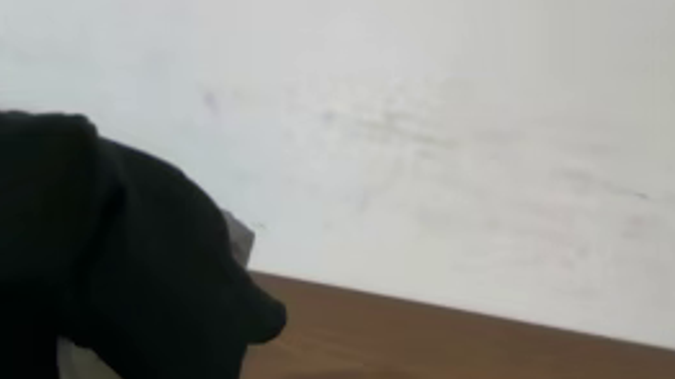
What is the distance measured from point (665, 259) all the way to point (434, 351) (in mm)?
171

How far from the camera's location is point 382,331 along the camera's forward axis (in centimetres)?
57.9

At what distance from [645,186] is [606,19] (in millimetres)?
132

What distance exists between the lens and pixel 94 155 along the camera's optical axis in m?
0.310

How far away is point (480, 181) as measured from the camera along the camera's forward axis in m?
0.527

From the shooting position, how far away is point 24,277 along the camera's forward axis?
0.890ft

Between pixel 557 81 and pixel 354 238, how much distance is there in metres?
0.163

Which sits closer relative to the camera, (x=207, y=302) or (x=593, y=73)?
(x=207, y=302)

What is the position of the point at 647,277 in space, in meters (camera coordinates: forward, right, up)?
(0.601, 0.218, -0.063)

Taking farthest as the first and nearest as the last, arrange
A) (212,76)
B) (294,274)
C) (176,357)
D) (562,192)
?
(294,274)
(562,192)
(212,76)
(176,357)

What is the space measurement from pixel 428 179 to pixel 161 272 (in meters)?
0.236

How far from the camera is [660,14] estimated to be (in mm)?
453

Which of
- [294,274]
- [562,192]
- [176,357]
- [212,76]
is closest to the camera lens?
[176,357]

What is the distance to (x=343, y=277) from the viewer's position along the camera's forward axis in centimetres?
58.3

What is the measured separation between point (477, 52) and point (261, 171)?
143 millimetres

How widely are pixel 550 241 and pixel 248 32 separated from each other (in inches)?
9.98

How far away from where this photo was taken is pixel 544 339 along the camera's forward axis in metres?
0.629

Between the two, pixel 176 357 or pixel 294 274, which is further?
pixel 294 274

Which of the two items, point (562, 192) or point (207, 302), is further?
point (562, 192)

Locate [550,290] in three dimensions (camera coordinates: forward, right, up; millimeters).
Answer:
(605, 151, -73)

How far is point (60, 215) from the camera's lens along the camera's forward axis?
0.292 m

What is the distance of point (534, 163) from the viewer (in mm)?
520

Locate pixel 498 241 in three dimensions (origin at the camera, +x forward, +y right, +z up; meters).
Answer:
(0.566, 0.106, -0.036)
